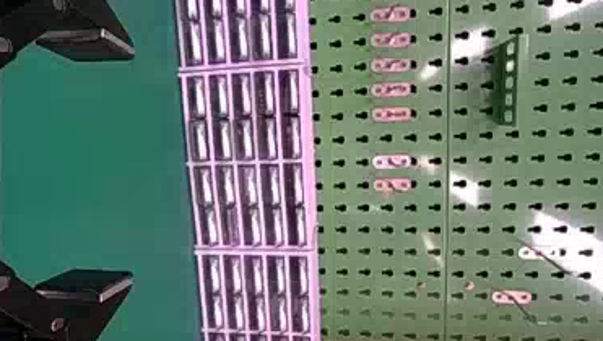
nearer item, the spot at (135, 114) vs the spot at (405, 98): spot at (135, 114)
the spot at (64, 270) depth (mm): 365
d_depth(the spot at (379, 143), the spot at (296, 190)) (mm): 116
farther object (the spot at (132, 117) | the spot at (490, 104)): spot at (490, 104)
